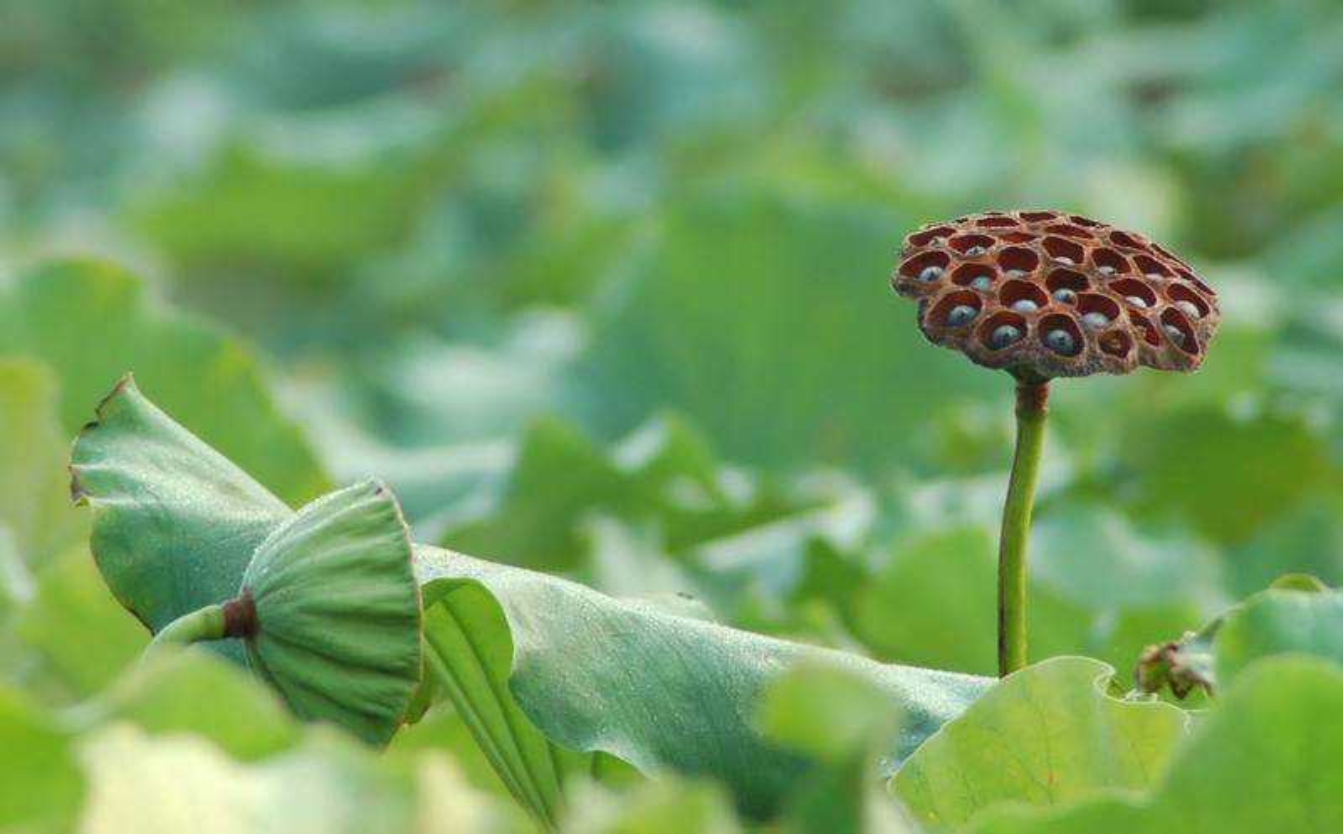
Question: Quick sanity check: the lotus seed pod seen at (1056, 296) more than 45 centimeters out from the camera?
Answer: Yes

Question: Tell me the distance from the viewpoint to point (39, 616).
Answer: 124.9 centimeters or so.

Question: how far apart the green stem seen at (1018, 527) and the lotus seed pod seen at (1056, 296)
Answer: Around 8.7 centimeters, point to point.

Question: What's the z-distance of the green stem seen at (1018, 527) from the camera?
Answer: Around 101.5 centimeters.

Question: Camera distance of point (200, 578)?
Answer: I'd say 102.9 centimeters.

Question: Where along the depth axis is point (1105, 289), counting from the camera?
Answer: 97.7 centimeters or so.

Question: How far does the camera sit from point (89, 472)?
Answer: Around 103.7 centimeters.

